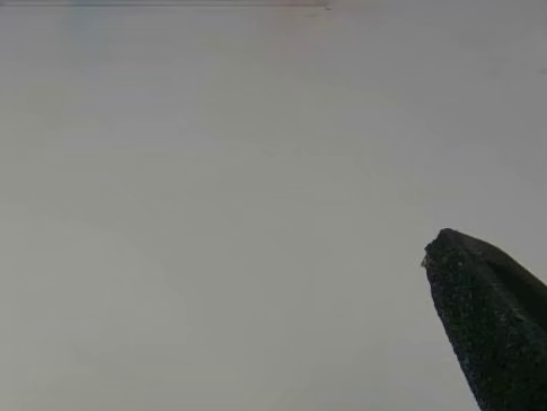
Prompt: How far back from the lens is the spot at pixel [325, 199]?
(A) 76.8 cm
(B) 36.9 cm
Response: (B)

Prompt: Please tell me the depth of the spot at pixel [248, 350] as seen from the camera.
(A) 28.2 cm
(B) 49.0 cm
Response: (A)

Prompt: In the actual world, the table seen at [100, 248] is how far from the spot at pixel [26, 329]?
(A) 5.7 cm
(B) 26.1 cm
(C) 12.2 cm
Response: (A)

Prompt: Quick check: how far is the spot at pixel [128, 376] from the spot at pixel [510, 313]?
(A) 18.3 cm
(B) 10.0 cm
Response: (A)

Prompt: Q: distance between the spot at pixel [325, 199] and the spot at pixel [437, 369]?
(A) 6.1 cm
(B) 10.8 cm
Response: (B)

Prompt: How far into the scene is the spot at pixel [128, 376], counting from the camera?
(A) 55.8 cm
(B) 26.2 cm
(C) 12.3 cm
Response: (B)

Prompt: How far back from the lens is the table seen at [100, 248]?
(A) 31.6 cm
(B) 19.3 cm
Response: (A)

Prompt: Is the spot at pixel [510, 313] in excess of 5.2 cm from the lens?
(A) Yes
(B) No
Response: (A)

